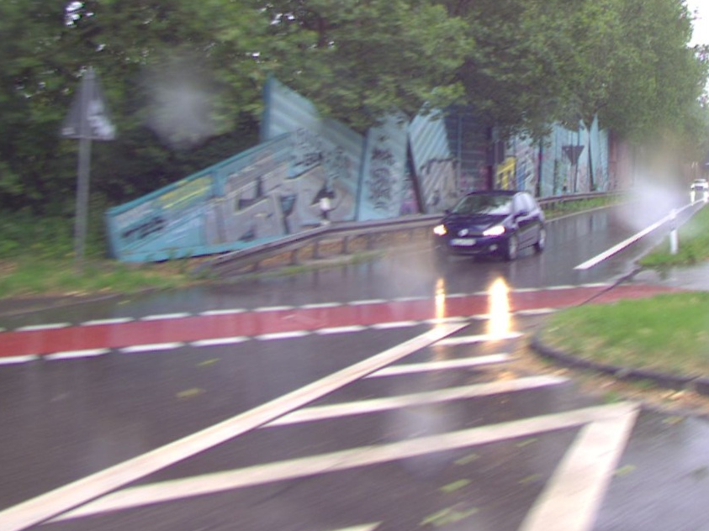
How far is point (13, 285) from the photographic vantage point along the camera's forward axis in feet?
38.4

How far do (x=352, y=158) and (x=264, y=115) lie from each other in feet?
13.7

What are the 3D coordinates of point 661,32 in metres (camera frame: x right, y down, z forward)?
(21.26, -15.44, 55.39)

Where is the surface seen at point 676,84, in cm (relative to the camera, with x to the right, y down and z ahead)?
(2752, -1478, 6872)

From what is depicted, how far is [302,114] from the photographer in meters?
19.3

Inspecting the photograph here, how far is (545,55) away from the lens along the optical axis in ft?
91.8

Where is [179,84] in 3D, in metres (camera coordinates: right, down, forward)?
(-3.47, -3.48, 16.58)

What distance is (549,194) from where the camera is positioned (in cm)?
3553

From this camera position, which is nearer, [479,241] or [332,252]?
[479,241]

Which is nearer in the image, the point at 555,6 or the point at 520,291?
the point at 520,291

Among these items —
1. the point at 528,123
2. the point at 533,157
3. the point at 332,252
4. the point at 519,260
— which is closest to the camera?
the point at 519,260

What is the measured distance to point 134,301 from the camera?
12.3 meters

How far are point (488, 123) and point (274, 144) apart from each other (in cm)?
1347

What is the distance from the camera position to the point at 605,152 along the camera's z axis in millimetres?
56560

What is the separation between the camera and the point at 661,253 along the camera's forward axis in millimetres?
17256

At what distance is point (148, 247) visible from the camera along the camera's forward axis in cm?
1474

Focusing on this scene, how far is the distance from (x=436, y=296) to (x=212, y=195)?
6.17 meters

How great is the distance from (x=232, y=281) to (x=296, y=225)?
214 inches

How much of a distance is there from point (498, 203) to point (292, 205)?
16.7 feet

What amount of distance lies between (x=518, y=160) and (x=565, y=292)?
80.1 ft

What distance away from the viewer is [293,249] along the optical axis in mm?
18727

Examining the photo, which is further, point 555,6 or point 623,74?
point 623,74

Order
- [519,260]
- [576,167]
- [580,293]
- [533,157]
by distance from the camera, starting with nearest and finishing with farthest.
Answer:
[580,293], [519,260], [533,157], [576,167]
